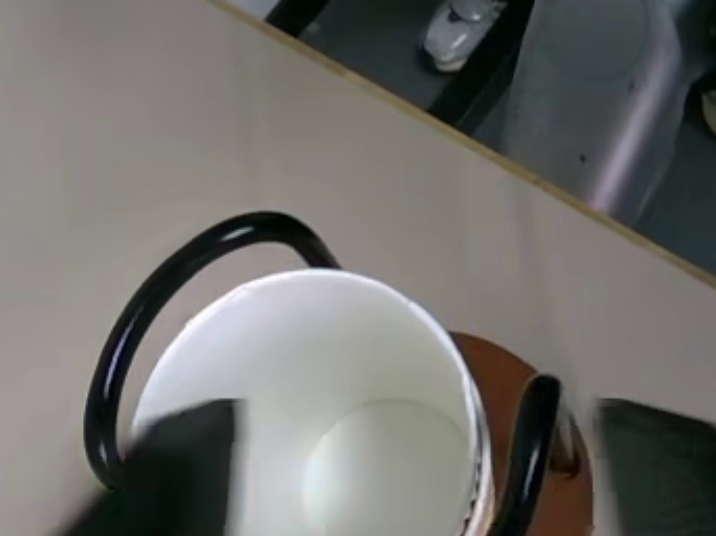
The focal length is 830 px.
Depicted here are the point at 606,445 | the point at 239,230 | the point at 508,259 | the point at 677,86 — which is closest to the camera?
the point at 606,445

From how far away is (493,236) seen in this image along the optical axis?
11.33 inches

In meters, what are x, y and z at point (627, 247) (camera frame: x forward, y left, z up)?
(0.275, -0.088, 0.006)

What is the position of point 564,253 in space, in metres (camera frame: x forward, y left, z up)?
(0.279, -0.069, 0.004)

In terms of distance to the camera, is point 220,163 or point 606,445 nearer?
point 606,445

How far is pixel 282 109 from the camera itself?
0.328 metres

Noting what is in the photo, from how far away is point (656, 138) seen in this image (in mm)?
410

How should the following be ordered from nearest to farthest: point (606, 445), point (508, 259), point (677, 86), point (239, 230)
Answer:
point (606, 445) → point (239, 230) → point (508, 259) → point (677, 86)

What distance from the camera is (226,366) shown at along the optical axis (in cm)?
18.4

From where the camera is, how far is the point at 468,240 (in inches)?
11.40

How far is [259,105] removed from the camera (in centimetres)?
33.1

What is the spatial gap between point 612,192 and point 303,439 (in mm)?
266

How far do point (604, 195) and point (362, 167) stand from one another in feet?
0.554

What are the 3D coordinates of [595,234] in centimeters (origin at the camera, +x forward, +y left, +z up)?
(27.9, -7.9, 1.1)

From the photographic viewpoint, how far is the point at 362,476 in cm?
21.6

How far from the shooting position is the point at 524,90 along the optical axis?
42.9cm

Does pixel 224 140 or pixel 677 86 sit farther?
pixel 677 86

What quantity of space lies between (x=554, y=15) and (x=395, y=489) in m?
0.267

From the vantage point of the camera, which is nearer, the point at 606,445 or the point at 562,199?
the point at 606,445

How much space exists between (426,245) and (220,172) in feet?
0.293

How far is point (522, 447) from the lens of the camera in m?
0.153

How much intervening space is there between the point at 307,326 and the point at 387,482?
0.054 metres

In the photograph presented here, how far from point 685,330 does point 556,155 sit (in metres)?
0.184
